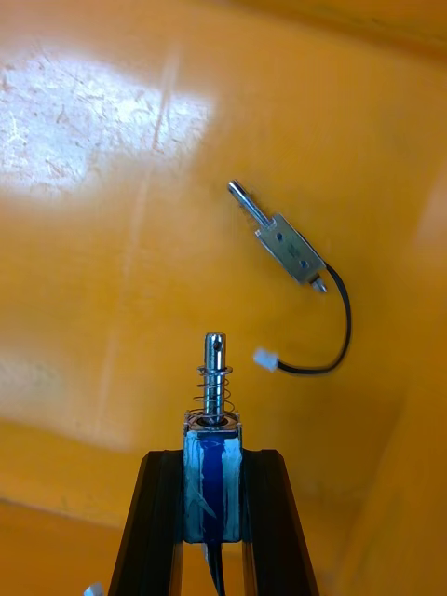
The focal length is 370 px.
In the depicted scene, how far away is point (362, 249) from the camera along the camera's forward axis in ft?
0.555

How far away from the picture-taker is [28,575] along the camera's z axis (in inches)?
7.14

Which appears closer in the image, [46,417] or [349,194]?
[349,194]

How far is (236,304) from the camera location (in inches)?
6.98

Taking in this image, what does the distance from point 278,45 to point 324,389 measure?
16.0cm

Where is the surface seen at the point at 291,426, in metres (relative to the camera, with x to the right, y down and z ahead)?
(0.040, 0.072, 0.191)

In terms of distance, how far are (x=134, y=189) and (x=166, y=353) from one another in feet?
0.265

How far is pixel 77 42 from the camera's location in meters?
0.154

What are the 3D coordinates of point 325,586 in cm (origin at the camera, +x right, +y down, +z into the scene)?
(6.5, 17.5, 21.3)

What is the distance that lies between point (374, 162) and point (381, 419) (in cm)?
12.7

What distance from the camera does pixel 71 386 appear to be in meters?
0.190

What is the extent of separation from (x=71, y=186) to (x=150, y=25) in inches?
3.00

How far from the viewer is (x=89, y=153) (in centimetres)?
16.4

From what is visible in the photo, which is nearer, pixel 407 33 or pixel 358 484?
pixel 407 33

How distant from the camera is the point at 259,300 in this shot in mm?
177

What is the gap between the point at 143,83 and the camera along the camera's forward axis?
0.515 feet

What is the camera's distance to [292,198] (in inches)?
6.51

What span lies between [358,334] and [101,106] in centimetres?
15.9

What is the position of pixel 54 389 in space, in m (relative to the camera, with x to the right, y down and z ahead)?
(-0.084, 0.053, 0.191)

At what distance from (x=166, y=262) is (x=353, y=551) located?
7.68 inches

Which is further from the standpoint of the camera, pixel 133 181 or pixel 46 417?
pixel 46 417
